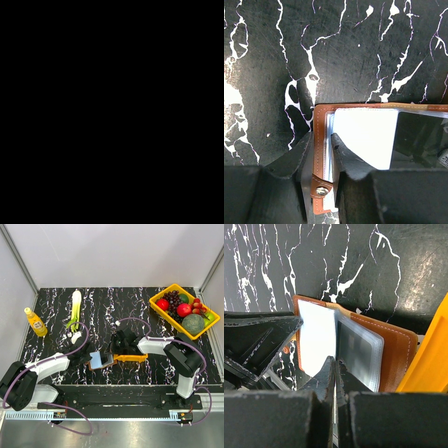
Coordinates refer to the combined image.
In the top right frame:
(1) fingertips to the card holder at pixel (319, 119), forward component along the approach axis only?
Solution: 0.4 inches.
